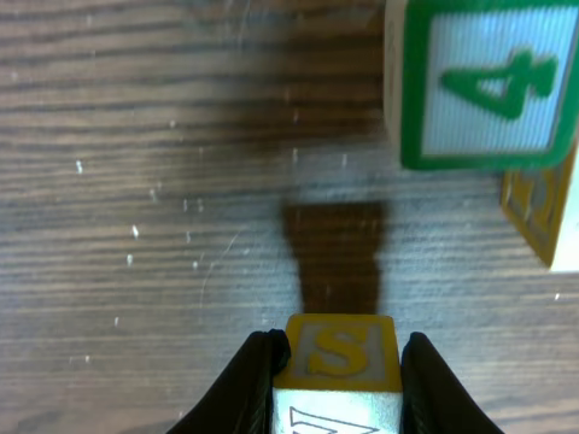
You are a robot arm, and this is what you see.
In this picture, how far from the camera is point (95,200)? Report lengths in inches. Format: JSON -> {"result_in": 4.6}
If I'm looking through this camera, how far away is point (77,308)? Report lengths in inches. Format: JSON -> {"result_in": 5.4}
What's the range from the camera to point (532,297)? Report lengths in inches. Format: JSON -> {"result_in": 4.5}
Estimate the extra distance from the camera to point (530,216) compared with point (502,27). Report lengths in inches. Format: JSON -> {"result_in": 1.0}
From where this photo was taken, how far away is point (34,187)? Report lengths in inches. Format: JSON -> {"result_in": 4.6}
